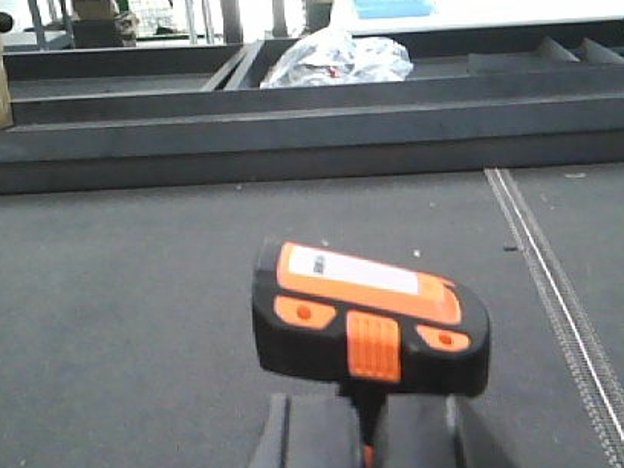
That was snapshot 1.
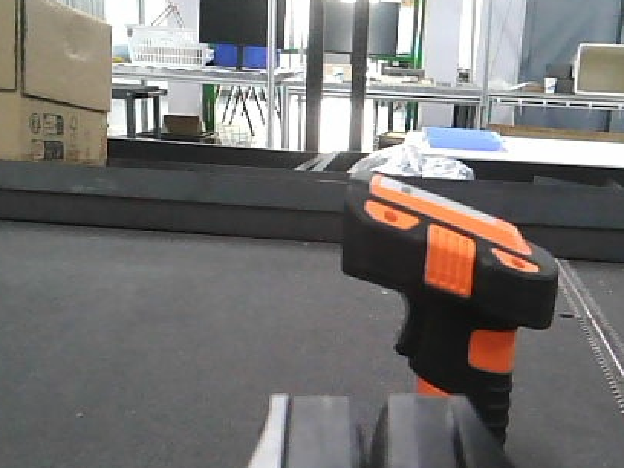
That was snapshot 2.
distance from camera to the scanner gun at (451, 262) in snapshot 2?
312 mm
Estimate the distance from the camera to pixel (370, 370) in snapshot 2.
576 mm
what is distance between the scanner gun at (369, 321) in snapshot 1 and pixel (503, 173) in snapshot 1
609 mm
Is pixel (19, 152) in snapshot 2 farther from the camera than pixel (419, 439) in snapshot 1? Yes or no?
yes
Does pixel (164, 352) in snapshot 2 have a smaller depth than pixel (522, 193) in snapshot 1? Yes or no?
yes
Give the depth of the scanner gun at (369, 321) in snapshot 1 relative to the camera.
294 mm
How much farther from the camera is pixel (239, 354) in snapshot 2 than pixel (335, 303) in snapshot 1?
308 mm
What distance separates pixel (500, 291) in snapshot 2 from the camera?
311 mm
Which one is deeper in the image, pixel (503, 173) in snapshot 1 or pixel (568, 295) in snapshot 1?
pixel (503, 173) in snapshot 1
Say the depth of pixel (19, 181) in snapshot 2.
985 mm
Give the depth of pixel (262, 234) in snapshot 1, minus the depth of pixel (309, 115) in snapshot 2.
-1205 mm
